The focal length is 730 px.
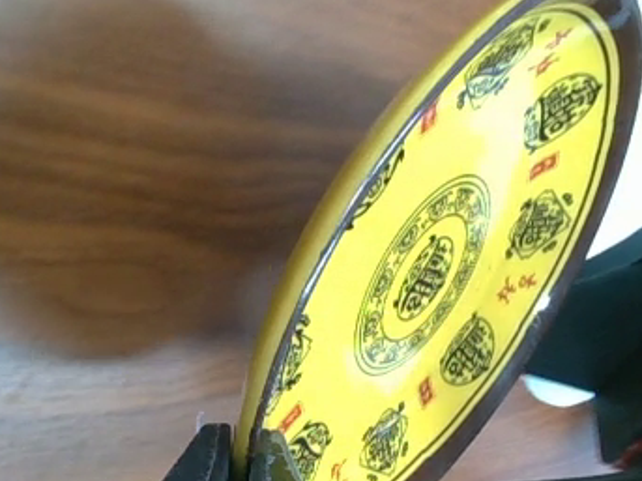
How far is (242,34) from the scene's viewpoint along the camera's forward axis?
0.23 m

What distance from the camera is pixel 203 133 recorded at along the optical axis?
22.9cm

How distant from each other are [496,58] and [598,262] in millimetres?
152

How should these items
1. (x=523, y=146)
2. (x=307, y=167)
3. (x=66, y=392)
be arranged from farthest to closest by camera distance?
(x=307, y=167) > (x=66, y=392) > (x=523, y=146)

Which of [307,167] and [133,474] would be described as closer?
[133,474]

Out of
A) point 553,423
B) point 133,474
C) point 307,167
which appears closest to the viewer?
point 133,474

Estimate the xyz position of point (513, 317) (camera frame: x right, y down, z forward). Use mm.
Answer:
(57, 23, 219)

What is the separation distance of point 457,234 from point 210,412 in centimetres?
11.9

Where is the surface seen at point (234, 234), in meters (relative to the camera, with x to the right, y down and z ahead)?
(-0.029, -0.002, 0.247)

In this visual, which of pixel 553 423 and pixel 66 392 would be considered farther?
pixel 553 423

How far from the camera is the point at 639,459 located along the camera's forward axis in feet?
0.88

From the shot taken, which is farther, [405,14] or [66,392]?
[405,14]

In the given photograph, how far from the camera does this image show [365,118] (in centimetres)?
27.7

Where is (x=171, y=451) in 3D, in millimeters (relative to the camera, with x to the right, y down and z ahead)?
(-53, 75, 252)

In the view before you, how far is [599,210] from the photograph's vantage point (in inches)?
8.23

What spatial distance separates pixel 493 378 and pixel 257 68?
0.399 feet

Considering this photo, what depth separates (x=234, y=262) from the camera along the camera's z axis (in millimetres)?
250

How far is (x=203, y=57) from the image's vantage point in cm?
22.2

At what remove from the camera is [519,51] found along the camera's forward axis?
15.8cm

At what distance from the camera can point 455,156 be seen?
173mm

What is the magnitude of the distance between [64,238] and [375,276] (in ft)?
0.30

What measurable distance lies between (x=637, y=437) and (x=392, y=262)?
0.488 ft

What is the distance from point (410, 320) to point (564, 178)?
5.5cm
